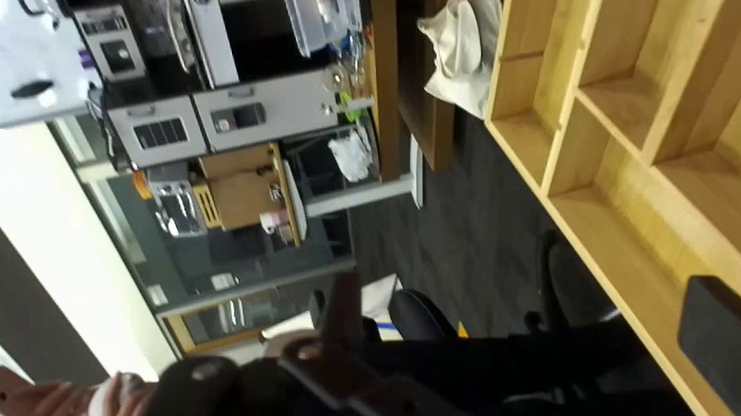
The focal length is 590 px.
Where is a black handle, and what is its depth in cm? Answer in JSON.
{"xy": [28, 90], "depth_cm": 183.3}
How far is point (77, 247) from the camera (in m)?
3.285
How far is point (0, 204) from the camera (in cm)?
280.1
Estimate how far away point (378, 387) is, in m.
0.096
